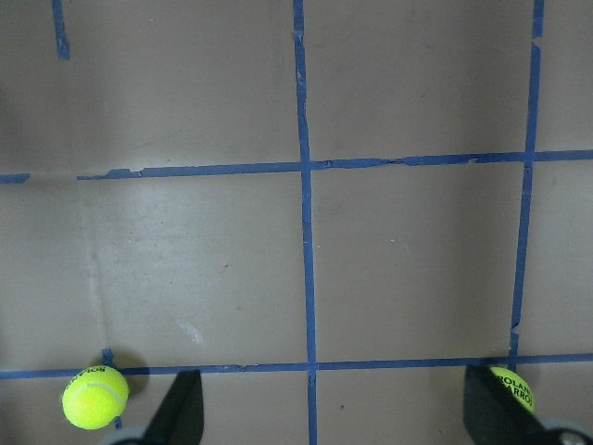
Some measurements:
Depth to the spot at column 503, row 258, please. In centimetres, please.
48 centimetres
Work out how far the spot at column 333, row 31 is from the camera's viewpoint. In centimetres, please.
43 centimetres
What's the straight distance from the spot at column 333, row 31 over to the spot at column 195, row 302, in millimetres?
331 millimetres
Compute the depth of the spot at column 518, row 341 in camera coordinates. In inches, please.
20 inches
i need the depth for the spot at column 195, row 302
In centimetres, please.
50 centimetres
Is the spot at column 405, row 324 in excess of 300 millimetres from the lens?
yes
